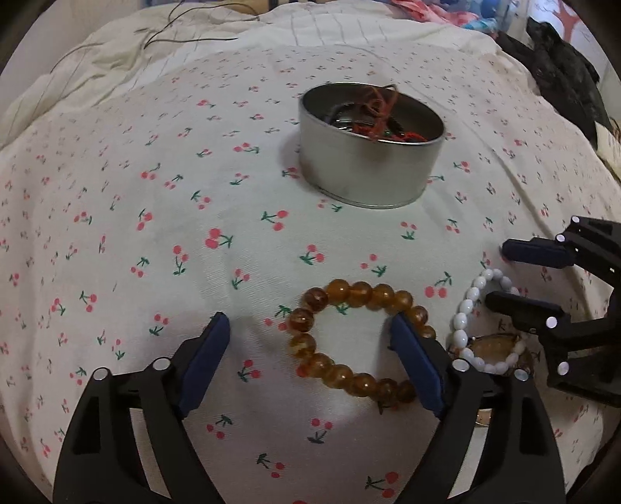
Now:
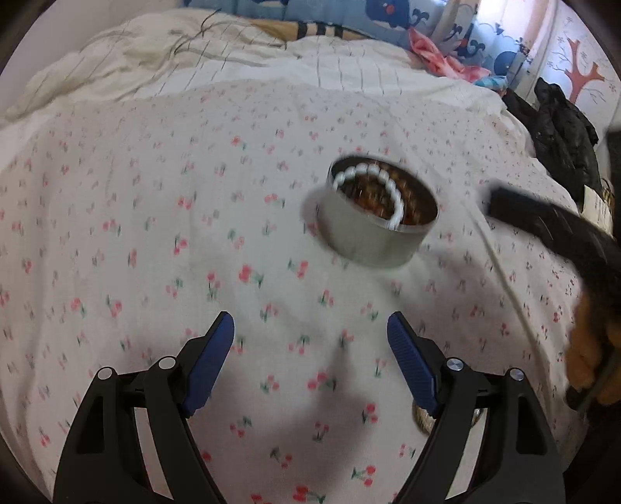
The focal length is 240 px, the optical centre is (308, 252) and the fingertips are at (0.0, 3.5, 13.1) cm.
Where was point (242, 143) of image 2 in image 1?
[211, 105]
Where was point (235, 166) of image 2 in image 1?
[202, 126]
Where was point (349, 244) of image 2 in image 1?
[340, 182]
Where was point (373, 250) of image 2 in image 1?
[372, 186]
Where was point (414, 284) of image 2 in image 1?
[431, 225]
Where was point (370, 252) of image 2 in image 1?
[369, 190]
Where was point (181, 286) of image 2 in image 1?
[147, 264]
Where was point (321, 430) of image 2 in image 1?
[321, 429]
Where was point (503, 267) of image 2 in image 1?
[532, 200]
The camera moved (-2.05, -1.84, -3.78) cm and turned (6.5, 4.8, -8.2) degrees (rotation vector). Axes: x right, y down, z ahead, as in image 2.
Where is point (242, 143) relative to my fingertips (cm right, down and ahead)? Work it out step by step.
Match in image 1: (211, 105)
Lens distortion: too large to triangulate
Depth ≈ 23.6 cm
Right of the camera ≈ -7.3 cm
Down from the camera ≈ -12.0 cm
Offset = (right, down, depth) − fingertips = (-7.3, -12.0, 23.6) − (0.0, 3.5, 13.1) = (-7.3, -15.5, 10.5) cm
Is that point where the fingertips would close? no
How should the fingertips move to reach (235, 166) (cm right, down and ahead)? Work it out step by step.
Match in image 1: (202, 126)
Lens distortion: too large to triangulate
Depth ≈ 21.3 cm
Right of the camera ≈ -7.1 cm
Down from the camera ≈ -8.3 cm
Offset = (right, down, depth) − fingertips = (-7.1, -8.3, 21.3) − (0.0, 3.5, 13.1) = (-7.1, -11.8, 8.2) cm
Is that point where the fingertips would close? no
